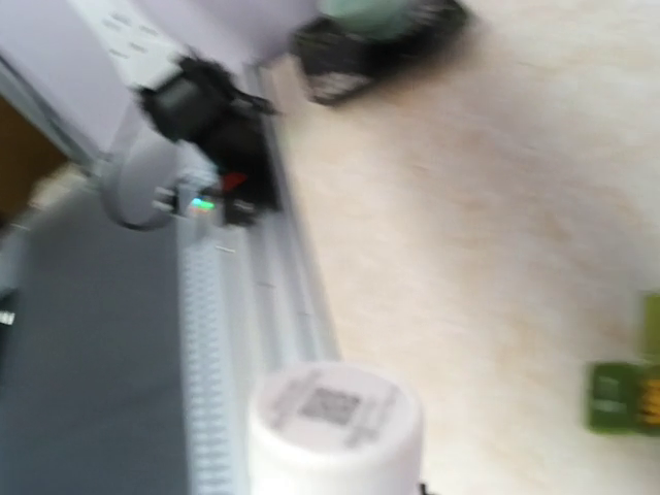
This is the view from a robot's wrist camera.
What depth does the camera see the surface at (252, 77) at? 69.7 centimeters
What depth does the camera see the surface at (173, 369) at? 45.5 centimeters
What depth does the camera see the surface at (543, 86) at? 44.2 centimeters
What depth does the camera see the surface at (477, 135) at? 44.7 centimeters
